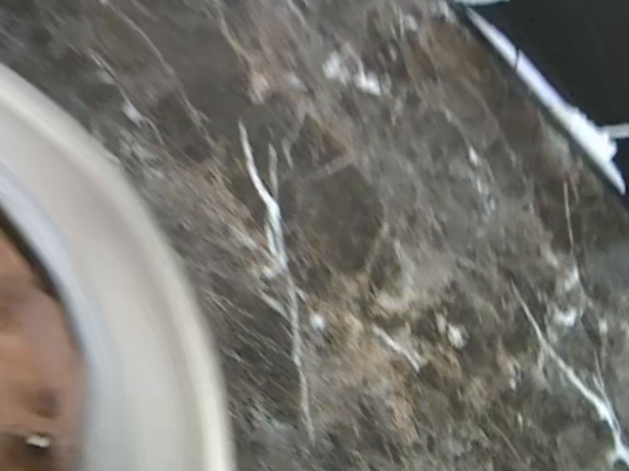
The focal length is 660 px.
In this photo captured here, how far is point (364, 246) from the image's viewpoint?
432 mm

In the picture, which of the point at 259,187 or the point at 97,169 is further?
the point at 259,187

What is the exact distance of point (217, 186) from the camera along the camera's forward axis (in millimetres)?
365

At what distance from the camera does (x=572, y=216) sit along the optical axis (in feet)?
1.836

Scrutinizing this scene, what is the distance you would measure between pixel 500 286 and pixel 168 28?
0.281 meters

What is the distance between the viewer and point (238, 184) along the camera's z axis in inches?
14.75

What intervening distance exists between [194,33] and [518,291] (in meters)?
0.283

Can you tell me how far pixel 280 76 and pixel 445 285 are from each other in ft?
0.554

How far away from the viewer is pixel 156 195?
0.339 meters

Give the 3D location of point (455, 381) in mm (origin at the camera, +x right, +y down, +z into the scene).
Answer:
(78, 84, 474)

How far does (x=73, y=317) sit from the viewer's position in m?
0.196

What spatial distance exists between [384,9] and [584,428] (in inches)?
12.00

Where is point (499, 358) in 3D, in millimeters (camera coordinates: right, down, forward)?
(109, 72, 501)

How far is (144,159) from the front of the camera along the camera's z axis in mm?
336

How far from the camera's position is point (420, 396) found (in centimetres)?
45.4

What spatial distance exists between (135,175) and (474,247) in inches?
9.79

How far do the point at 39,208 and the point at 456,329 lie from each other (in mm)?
345

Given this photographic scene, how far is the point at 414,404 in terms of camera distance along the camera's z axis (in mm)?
451

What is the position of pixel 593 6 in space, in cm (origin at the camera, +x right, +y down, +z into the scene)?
(16.9, -14.2, 50.4)
